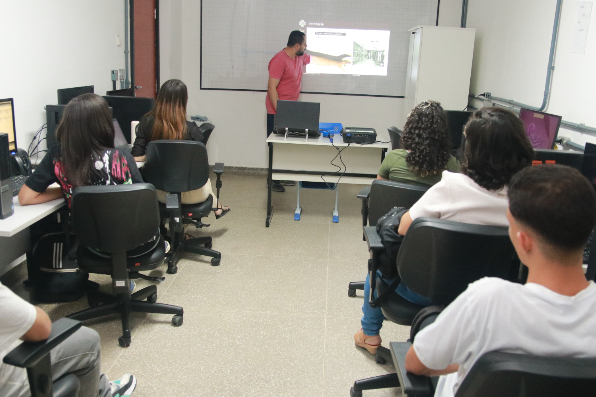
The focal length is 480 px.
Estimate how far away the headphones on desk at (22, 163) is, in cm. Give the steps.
Edges: (20, 148), (20, 175)
True span ≈ 14.6 cm
Span in the image = 175 - 148 = 27 px
Distance = focal length · true span / span in the image = 480 · 14.6 / 27 = 259.6 cm
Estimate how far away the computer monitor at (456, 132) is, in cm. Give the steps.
Edges: (457, 110), (457, 148)
True span ≈ 31.7 cm
Span in the image = 148 - 110 = 38 px
Distance = focal length · true span / span in the image = 480 · 31.7 / 38 = 400.4 cm
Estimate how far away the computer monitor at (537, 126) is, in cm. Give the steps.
Edges: (519, 117), (560, 125)
True span ≈ 24.8 cm
Span in the image = √((560 - 519)² + (125 - 117)²) = 42 px
Distance = focal length · true span / span in the image = 480 · 24.8 / 42 = 283.4 cm
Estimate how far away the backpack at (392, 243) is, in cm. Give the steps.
Edges: (396, 207), (384, 278)
True span ≈ 27.6 cm
Span in the image = √((396 - 384)² + (278 - 207)²) = 72 px
Distance = focal length · true span / span in the image = 480 · 27.6 / 72 = 184.0 cm
